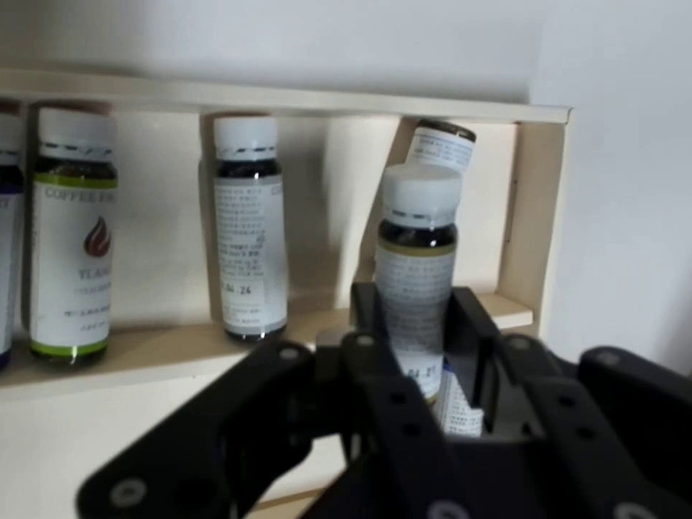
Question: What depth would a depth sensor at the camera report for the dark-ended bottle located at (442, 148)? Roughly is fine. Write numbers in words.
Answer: Eight inches

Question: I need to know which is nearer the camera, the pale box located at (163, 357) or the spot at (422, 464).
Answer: The spot at (422, 464)

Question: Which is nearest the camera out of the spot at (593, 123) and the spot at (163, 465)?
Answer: The spot at (163, 465)

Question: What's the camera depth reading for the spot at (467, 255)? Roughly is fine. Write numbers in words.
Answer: Ten inches

